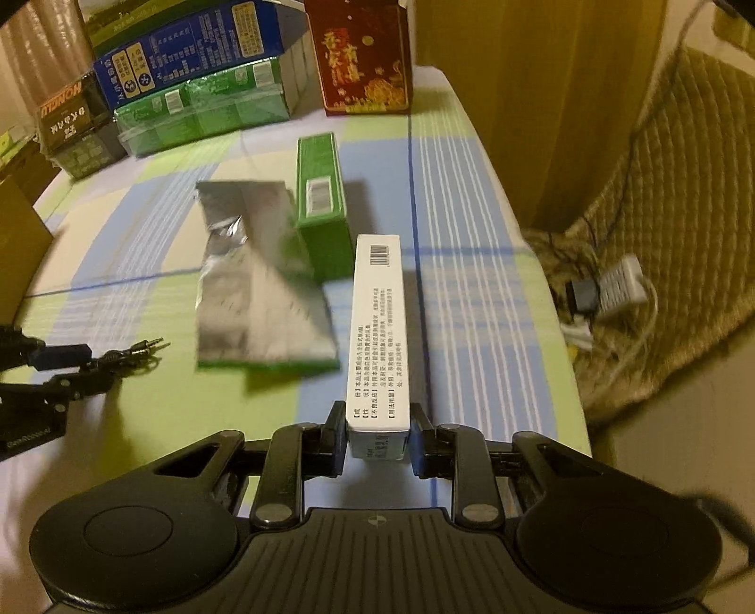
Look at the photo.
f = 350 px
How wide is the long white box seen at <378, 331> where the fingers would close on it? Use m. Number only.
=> 0.023
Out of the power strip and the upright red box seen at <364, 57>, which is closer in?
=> upright red box
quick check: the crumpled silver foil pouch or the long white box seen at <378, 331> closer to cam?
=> long white box
